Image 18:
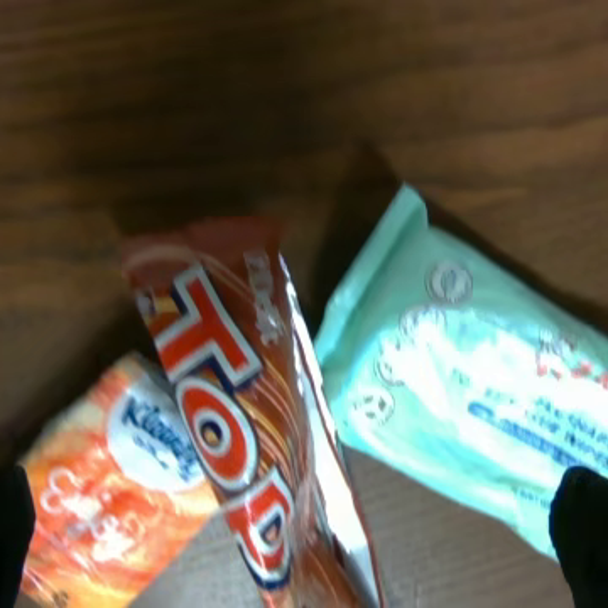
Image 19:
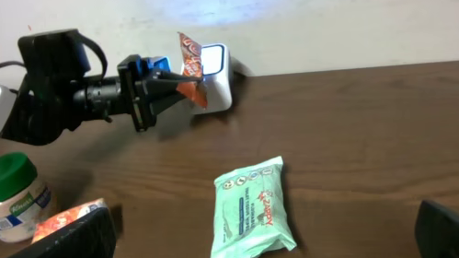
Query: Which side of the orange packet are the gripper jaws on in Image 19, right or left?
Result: right
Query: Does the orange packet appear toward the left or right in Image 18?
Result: left
